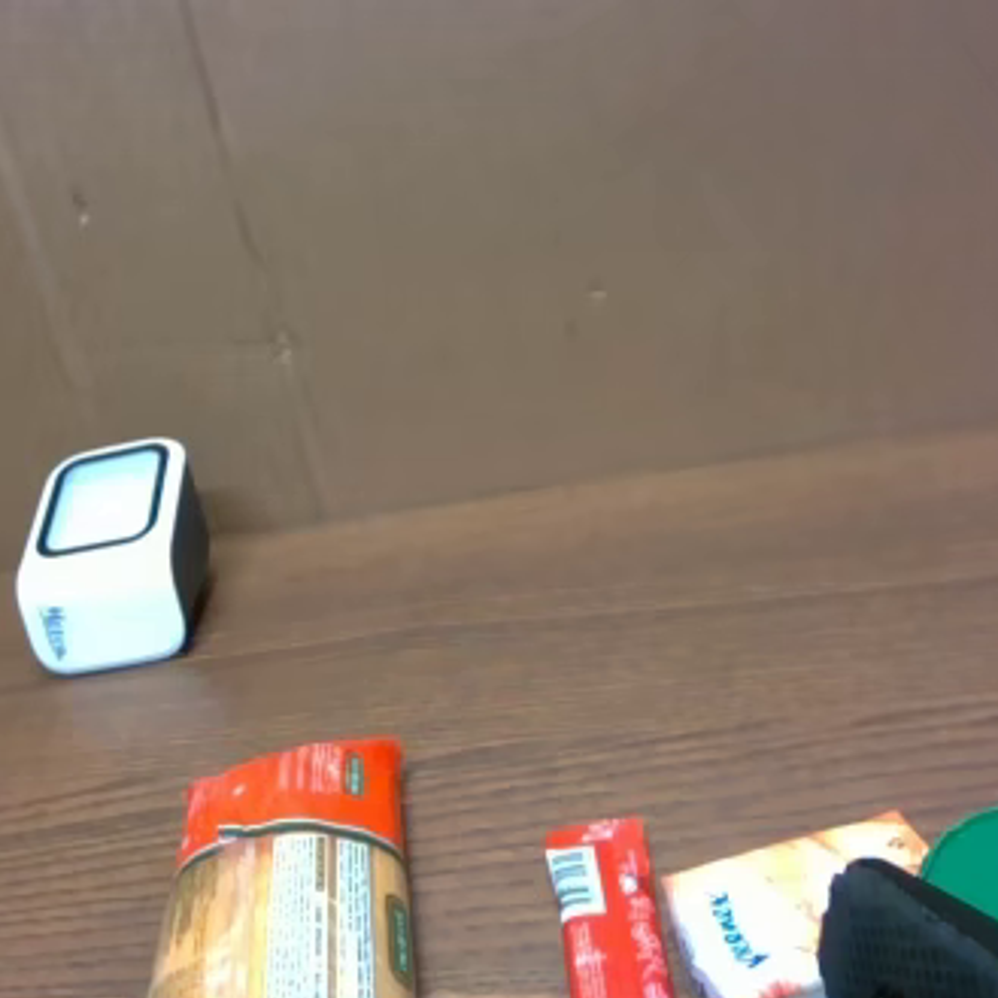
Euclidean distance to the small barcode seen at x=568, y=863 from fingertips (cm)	25.3
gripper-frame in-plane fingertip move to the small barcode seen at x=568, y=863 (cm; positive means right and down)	7.0, 16.1
